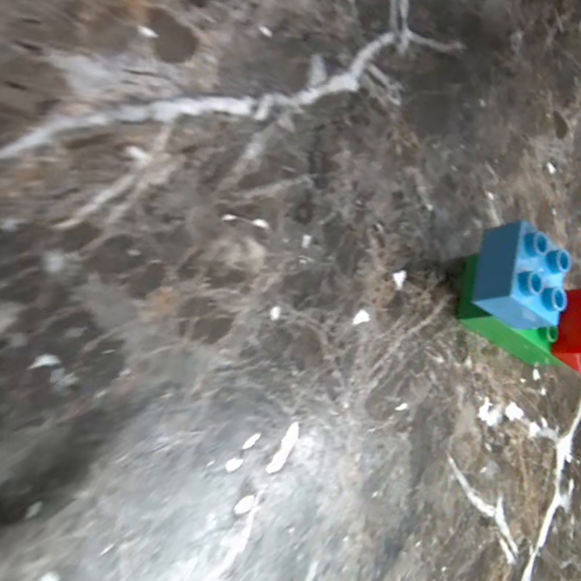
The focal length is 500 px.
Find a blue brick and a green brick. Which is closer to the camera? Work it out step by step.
Blue brick: at (523, 267), depth: about 20.1 cm
Green brick: at (528, 344), depth: about 24.0 cm
Comparison: 20.1 < 24.0
Answer: blue brick
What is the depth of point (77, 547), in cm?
13.5
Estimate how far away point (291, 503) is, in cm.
17.6
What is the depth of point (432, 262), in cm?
22.8
